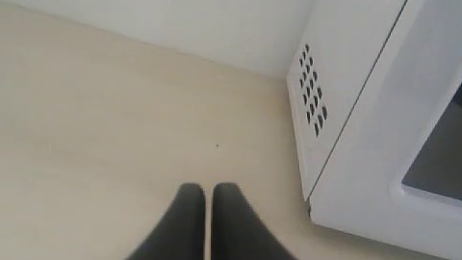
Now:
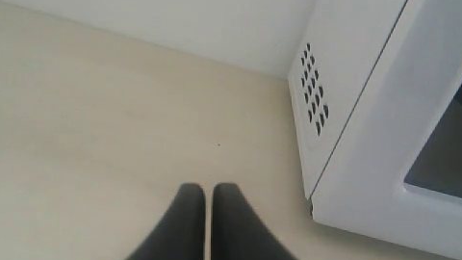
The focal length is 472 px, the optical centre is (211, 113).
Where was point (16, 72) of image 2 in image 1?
[15, 72]
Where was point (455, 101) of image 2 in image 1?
[454, 103]
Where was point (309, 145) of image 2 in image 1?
[307, 147]
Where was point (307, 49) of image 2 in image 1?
[306, 50]
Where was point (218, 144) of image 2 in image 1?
[217, 145]
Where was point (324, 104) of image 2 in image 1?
[323, 105]
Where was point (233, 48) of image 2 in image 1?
[232, 49]
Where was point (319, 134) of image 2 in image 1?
[317, 135]
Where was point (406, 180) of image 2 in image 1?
[404, 182]
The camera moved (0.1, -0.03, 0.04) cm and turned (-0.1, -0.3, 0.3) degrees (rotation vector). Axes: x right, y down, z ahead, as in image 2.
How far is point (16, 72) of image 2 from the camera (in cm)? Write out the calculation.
In image 1: (15, 72)
Lens distortion: small
Without the rotation = (15, 72) rotated by (0.1, 0.3, -0.3) degrees = (18, 72)
Shift in x = 18 − 16 = 2 px, too small to triangulate
Estimated depth ≈ 52.3 cm
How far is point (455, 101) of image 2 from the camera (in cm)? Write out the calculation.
In image 1: (454, 103)
Lens distortion: small
Without the rotation = (454, 103) rotated by (0.1, 0.3, -0.3) degrees = (457, 101)
Shift in x = 457 − 455 = 2 px, too small to triangulate
Estimated depth ≈ 34.4 cm
